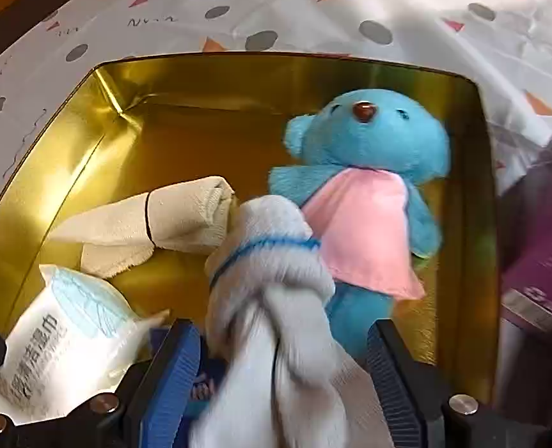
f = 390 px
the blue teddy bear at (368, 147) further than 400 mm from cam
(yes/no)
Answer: no
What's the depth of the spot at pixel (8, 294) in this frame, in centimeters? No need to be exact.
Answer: 22 cm
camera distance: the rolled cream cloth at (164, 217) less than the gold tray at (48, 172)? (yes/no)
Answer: yes
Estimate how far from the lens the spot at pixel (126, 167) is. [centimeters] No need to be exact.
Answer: 27 cm
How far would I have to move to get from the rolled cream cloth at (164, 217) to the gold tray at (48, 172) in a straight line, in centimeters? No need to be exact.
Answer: 12 cm
